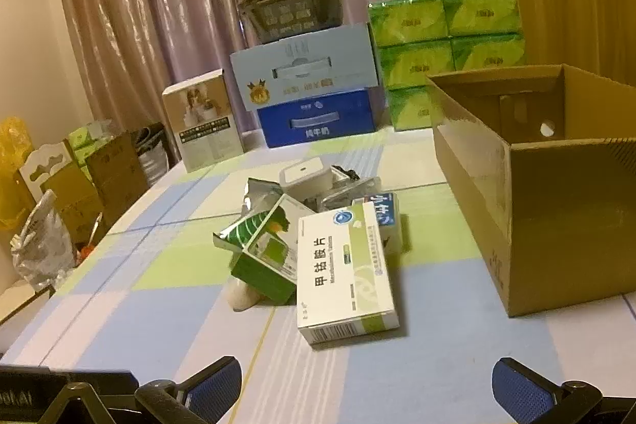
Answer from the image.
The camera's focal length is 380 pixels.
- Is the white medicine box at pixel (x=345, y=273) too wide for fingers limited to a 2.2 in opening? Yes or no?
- yes
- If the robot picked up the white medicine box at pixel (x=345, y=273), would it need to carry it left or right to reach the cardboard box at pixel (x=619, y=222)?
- right
